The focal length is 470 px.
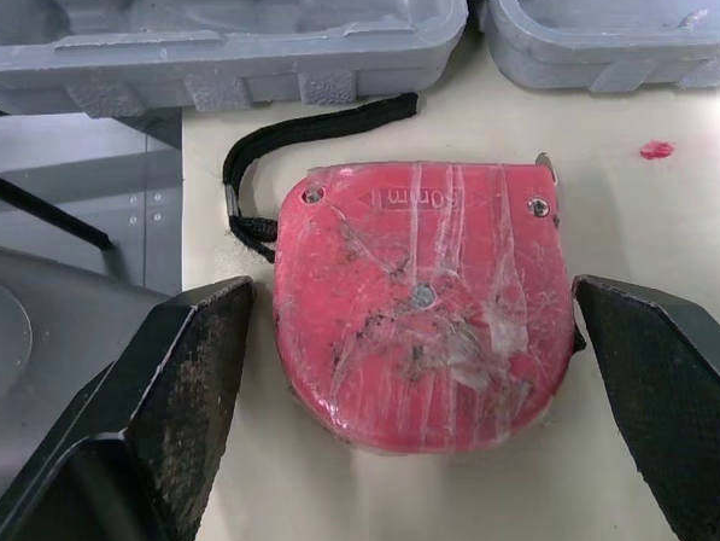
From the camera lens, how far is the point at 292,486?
0.09 m

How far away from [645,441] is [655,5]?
11.4 cm

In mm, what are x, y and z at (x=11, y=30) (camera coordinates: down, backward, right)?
(-54, -107, -79)

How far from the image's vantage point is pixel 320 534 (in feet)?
0.28

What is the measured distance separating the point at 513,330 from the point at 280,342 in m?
0.04

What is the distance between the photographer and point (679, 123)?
0.12 meters

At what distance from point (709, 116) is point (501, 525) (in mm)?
114

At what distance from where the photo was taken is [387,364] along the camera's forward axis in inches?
3.22

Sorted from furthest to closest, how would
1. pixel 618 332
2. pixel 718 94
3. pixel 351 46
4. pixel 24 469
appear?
pixel 718 94, pixel 351 46, pixel 618 332, pixel 24 469

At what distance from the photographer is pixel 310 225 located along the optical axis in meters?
0.09

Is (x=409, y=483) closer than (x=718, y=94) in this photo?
Yes

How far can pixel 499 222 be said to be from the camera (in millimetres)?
92

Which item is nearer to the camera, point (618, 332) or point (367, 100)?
point (618, 332)

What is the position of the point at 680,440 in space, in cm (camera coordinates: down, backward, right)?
(2.4, -6.6, 4.6)

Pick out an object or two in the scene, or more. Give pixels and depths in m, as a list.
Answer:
- red tape measure (422, 301): 0.085 m

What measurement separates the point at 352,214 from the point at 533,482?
6.2cm

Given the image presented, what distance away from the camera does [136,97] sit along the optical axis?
10.8cm

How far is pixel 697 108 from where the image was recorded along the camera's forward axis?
121 mm
